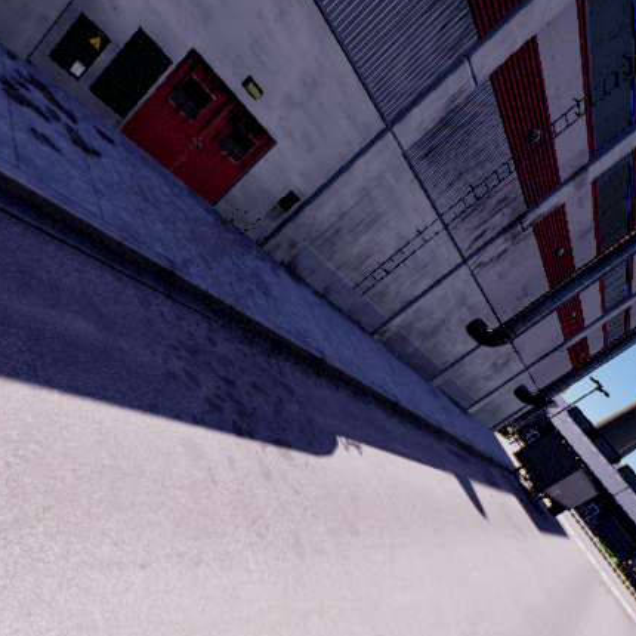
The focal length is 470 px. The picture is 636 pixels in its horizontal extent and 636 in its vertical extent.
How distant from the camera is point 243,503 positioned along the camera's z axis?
564 centimetres

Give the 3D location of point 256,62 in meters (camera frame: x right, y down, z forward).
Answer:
(-1.36, -5.57, 11.05)

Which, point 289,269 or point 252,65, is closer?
point 252,65

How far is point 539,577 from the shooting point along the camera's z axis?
55.4ft

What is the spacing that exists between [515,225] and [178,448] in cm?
1766

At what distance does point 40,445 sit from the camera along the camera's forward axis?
3944mm

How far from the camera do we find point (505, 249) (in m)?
20.7

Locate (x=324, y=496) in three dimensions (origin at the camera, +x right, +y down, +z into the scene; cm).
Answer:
(11, 294, 751)

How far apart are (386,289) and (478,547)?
32.8 ft

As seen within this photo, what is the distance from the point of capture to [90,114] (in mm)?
10068

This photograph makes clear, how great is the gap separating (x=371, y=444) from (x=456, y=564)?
10.9 ft

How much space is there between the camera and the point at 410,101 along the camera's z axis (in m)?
13.5

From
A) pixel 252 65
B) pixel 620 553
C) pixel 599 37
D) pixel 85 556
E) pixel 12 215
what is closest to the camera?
pixel 85 556

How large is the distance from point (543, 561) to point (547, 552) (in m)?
3.22

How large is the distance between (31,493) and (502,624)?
1082cm

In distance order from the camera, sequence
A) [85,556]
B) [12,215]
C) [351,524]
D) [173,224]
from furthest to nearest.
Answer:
1. [173,224]
2. [351,524]
3. [12,215]
4. [85,556]

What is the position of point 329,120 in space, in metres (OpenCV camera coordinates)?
(0.29, -5.03, 12.80)

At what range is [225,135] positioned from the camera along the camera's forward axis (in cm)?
1199

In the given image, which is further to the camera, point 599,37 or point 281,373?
point 599,37

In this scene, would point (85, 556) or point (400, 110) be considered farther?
point (400, 110)

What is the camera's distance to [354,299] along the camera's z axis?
1869 centimetres

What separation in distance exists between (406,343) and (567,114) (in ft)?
36.3

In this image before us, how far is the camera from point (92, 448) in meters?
4.37
